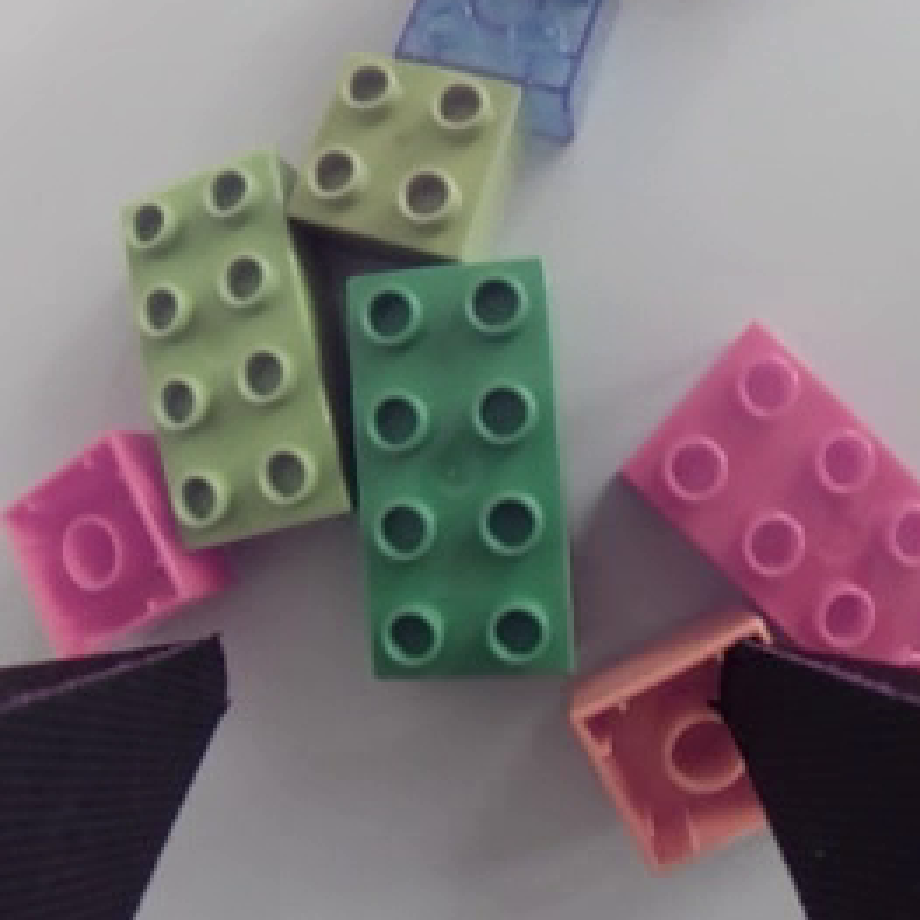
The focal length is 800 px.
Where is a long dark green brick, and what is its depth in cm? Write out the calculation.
Pixel: (456, 460)
Opposite edges: (445, 267), (472, 672)
Size in the image = √((472 - 445)² + (672 - 267)²) = 406 px
Physical size ≈ 6.0 cm
Depth = focal length · physical size / size in the image = 800 · 6.0 / 406 = 11.8 cm
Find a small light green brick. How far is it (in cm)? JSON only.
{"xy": [411, 155], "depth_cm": 11.9}
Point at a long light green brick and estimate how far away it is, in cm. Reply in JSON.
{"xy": [232, 348], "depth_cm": 12.3}
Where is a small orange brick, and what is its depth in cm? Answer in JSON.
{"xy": [662, 729], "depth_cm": 11.4}
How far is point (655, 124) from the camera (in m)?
0.132
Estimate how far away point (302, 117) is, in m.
0.143
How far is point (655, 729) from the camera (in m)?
0.114
